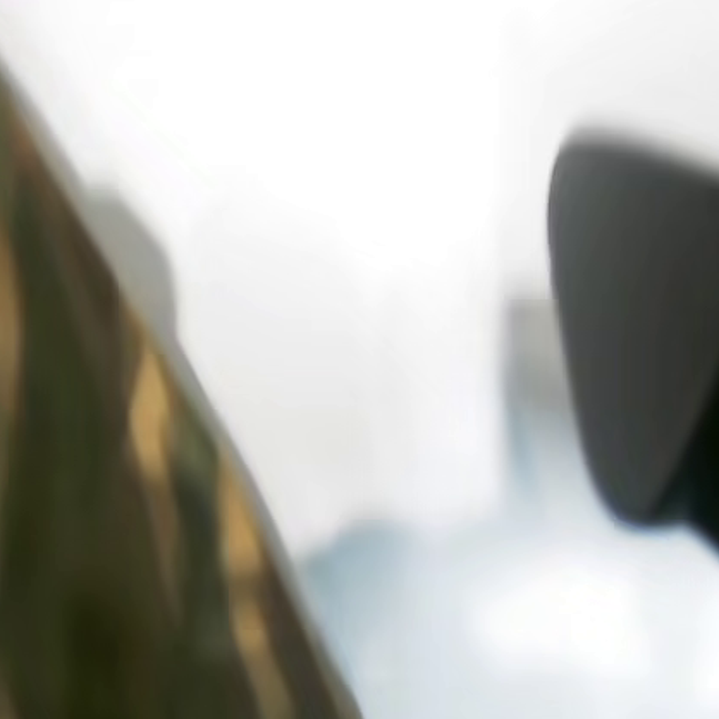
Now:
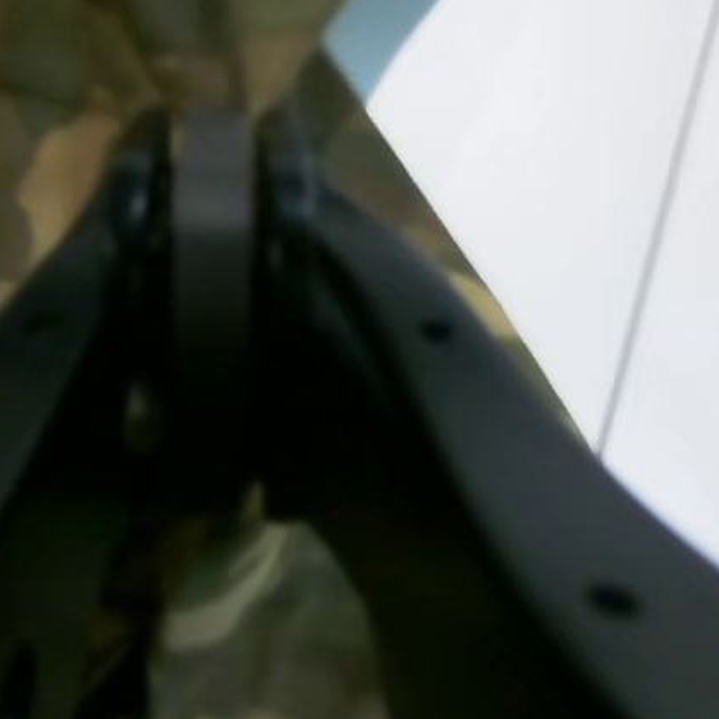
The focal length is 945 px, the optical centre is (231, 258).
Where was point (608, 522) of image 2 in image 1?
on the gripper
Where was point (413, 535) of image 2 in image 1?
on the gripper
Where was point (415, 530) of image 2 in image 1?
on the gripper
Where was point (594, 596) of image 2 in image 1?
on the gripper
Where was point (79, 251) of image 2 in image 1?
on the gripper
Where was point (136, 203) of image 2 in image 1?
on the gripper
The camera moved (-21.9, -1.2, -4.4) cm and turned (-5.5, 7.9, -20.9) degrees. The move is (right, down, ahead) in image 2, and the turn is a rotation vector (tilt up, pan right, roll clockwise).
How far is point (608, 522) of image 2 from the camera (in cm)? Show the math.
Same point in image 1: it moves with the camera, so can't triangulate
Estimated depth ~ 6.3 cm
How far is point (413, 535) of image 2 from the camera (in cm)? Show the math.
Same point in image 1: it moves with the camera, so can't triangulate
Estimated depth ~ 7.4 cm
